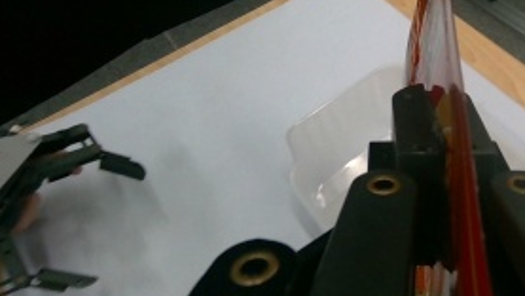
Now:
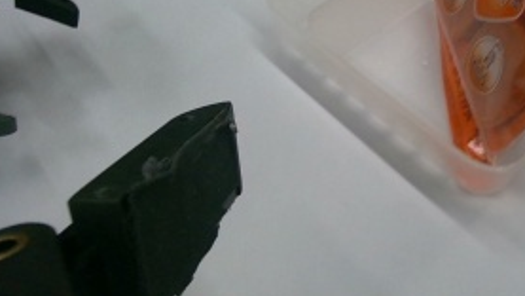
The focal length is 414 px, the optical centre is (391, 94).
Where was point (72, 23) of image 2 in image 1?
[141, 178]
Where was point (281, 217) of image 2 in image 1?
out of view
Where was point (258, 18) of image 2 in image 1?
[286, 162]
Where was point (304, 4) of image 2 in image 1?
[323, 164]
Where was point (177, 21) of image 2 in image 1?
[220, 159]
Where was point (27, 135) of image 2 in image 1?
[103, 268]
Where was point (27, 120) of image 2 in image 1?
[103, 252]
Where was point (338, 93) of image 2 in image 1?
hidden
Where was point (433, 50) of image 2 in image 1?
hidden
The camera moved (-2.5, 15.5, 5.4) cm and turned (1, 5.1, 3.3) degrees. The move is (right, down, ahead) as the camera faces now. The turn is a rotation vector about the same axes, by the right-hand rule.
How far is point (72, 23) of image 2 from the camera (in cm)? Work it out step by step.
In image 1: (141, 178)
Lens distortion: small
With the camera's turn undone = (141, 178) rotated by (-1, -5.1, -3.3) degrees = (92, 207)
Parallax in y = 207 - 23 = 184 px
Pixels from centre = 207 - 94 = 113 px
Depth = (focal length * move down - pixels from centre * move ahead) / parallax = (414 * 15.5 - 113 * 5.4) / 184 = (6417 - 610.2) / 184 = 5806.8 / 184 = 31.6 cm
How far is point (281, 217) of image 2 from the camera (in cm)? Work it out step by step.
In image 1: out of view, so can't triangulate
Estimated depth: about 25.9 cm
